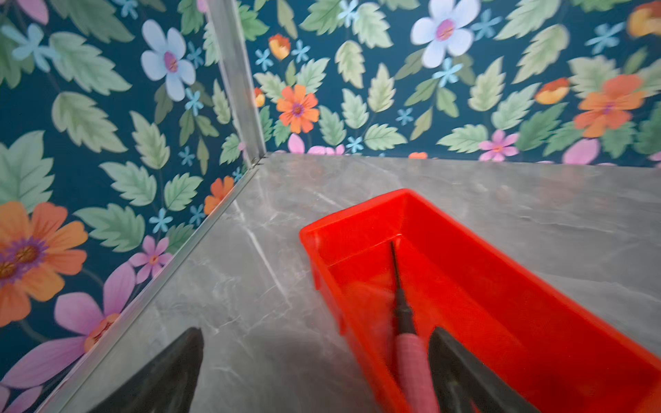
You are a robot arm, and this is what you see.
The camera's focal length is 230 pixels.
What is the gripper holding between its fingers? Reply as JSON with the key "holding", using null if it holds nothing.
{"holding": null}
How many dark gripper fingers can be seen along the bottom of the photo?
There are two dark gripper fingers.
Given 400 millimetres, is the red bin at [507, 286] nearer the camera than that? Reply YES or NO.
YES.
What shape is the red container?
It is a rectangular, open-topped box.
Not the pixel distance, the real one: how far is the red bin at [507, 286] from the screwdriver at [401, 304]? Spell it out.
Eighty millimetres.
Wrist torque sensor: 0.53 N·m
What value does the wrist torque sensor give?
The wrist torque sensor reads 0.53 N·m.
